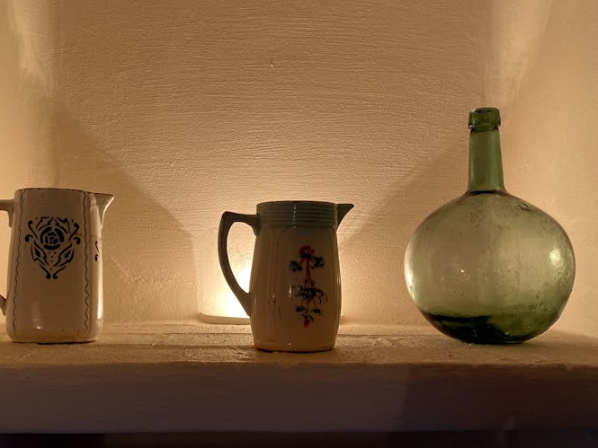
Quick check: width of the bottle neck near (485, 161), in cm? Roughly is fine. It measures about 4 cm.
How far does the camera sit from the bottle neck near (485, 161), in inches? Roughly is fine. The bottle neck near (485, 161) sits about 41 in away.
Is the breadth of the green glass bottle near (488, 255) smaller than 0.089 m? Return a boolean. false
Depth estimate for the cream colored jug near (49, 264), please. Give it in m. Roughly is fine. That's 0.98 m.
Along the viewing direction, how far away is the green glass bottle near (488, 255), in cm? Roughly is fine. Roughly 98 cm.
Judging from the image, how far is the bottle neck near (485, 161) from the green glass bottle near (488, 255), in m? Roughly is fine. Estimated: 0.14 m.
